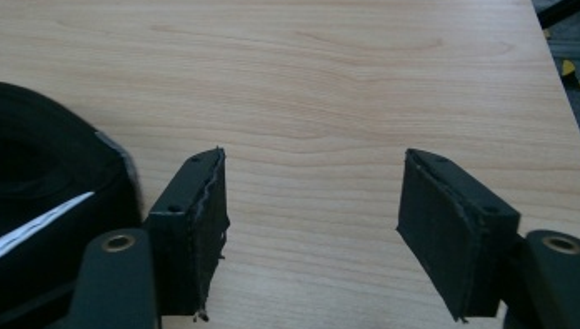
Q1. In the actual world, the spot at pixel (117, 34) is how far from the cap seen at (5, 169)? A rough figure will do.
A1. Best guess: 14 centimeters.

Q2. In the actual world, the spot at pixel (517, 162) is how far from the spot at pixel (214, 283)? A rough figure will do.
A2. Best guess: 15 centimeters.

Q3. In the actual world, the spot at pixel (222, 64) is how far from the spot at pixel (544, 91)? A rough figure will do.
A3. Best guess: 19 centimeters.

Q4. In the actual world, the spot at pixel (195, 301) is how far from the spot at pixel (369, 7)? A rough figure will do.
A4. Best guess: 25 centimeters.

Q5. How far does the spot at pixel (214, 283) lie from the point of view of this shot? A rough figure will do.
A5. 15 centimeters, roughly.

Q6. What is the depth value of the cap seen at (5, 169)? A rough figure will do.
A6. Estimated at 18 centimeters.

